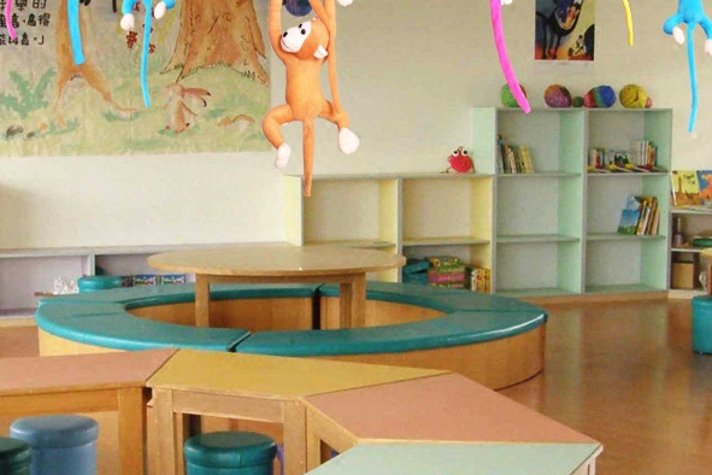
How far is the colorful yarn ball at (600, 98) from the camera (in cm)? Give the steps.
Edges: (584, 96), (617, 96)
Real span ≈ 28.7 cm
Span in pixels = 617 - 584 = 33 px
Focal length ≈ 1160 px
Depth = focal length * real span / span in pixels = 1160 * 28.7 / 33 = 1008.8 cm
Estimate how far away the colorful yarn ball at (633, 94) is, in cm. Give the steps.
Edges: (618, 99), (651, 99)
Real span ≈ 28.5 cm
Span in pixels = 651 - 618 = 33 px
Depth = focal length * real span / span in pixels = 1160 * 28.5 / 33 = 1001.8 cm
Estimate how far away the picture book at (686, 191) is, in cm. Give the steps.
Edges: (686, 169), (686, 207)
Real span ≈ 33.8 cm
Span in pixels = 207 - 169 = 38 px
Depth = focal length * real span / span in pixels = 1160 * 33.8 / 38 = 1031.8 cm
